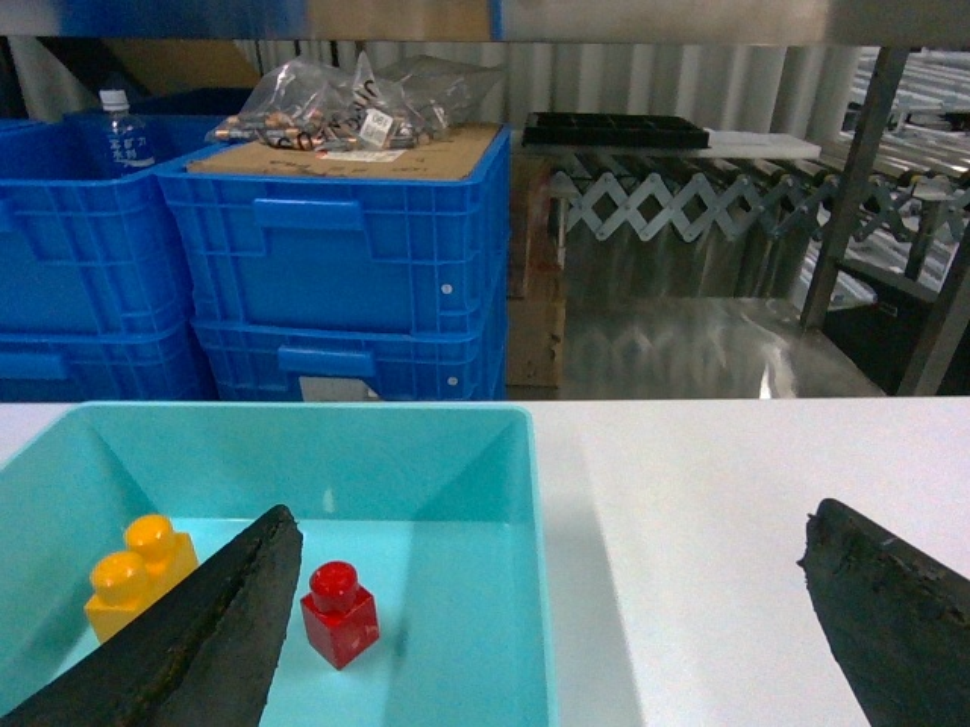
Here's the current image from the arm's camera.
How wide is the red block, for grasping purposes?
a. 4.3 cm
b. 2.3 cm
a
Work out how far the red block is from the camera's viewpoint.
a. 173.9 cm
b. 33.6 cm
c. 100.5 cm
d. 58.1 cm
b
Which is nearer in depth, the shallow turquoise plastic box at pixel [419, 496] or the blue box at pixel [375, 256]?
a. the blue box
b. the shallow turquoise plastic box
b
